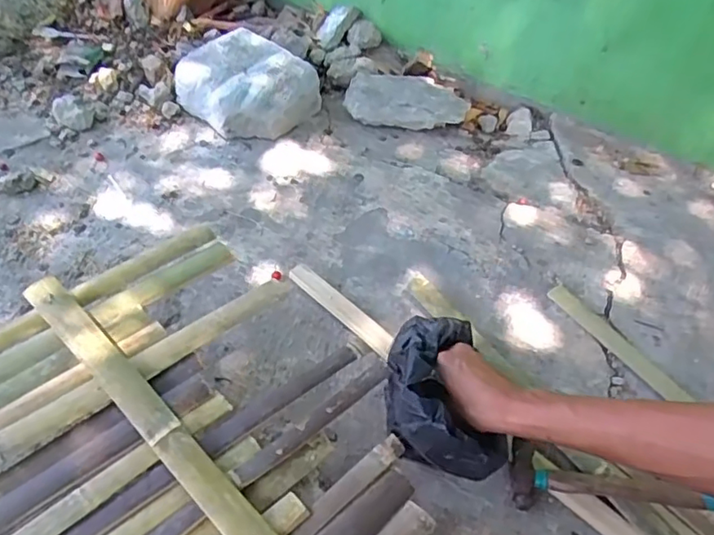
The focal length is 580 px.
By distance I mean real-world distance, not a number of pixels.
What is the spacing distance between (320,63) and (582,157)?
0.611m

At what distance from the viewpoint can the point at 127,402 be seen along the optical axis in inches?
22.65

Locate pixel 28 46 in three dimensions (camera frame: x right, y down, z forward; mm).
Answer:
(-740, -498, 1310)

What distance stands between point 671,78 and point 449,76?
46.7 centimetres

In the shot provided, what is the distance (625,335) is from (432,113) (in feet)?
1.858

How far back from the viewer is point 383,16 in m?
1.368

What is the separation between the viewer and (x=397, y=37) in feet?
4.484

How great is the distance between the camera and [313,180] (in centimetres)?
105.4

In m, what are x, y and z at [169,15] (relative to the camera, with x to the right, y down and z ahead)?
(-0.452, -0.608, 1.397)

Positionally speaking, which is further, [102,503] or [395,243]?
[395,243]

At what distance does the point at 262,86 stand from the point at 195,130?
0.546ft

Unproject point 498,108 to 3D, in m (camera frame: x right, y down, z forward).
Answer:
(0.304, -0.344, 1.251)

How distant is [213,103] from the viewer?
3.629ft

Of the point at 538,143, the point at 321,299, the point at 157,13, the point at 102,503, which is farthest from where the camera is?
the point at 157,13

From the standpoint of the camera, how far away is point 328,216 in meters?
0.989

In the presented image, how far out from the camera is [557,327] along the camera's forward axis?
835mm

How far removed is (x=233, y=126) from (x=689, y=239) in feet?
2.744

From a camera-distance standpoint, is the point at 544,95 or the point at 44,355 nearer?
the point at 44,355

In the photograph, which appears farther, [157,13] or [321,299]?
[157,13]

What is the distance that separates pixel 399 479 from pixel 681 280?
58.4 cm

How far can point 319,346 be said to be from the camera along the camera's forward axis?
78.2cm

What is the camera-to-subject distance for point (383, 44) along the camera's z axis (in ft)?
4.407

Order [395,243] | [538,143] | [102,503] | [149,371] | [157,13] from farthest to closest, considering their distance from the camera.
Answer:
[157,13] > [538,143] > [395,243] > [149,371] > [102,503]
